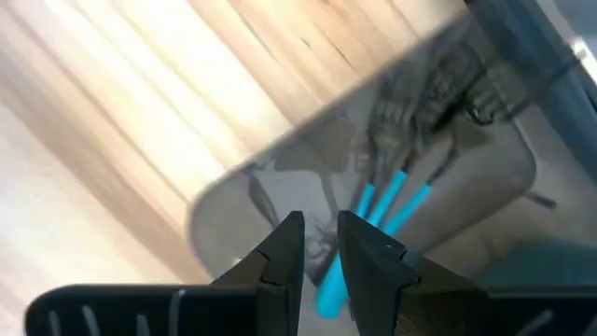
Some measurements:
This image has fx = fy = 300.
Input: what is the distance from camera to the point at (20,37) minus the distance to the point at (474,317)
1) 15.9 cm
2) 27.3 cm
Output: 1) 15.9 cm
Input: Estimate the distance that separates the point at (474,317) and the point at (381,105).
1) 7.6 cm
2) 16.8 cm
3) 36.9 cm
4) 3.5 cm
Output: 2) 16.8 cm
Input: Which is more close to camera, the point at (552,123) or the point at (98,154)?
1) the point at (552,123)
2) the point at (98,154)
Output: 1) the point at (552,123)
Input: From the camera's point of view, how much farther is the point at (381,105) than the point at (396,273)?
1) 6.7 cm
2) 13.0 cm
Output: 2) 13.0 cm
Input: What's the distance to the point at (515,74) from the camera position?
1) 33.0 cm
2) 5.5 cm
3) 10.0 cm
4) 18.2 cm
Output: 4) 18.2 cm
